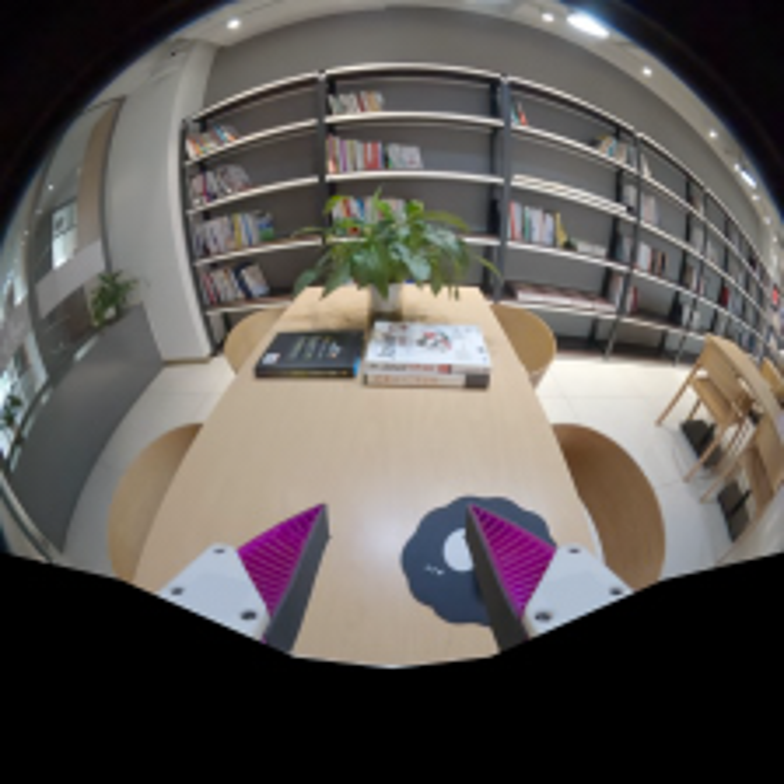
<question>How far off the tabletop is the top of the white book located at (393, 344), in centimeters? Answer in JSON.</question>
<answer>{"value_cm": 5.3}</answer>
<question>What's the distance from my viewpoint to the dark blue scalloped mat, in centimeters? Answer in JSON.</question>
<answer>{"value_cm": 31.4}</answer>
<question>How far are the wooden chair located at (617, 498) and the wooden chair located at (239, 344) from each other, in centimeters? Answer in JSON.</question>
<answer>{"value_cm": 116.5}</answer>
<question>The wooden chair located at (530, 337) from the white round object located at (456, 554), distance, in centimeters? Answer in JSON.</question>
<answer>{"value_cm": 84.6}</answer>
